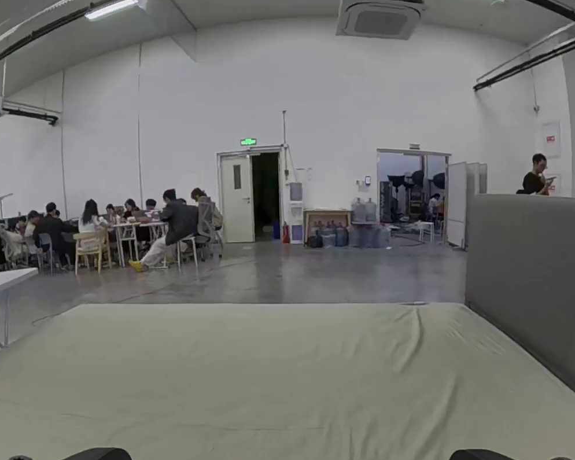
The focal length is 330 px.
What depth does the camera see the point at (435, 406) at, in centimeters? 63 cm
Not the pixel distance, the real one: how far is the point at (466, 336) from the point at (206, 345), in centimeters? 91 cm
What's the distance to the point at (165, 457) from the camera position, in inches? 19 in
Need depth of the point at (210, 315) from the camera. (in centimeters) 132 cm
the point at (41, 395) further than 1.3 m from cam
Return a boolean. false
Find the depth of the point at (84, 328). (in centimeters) 119 cm
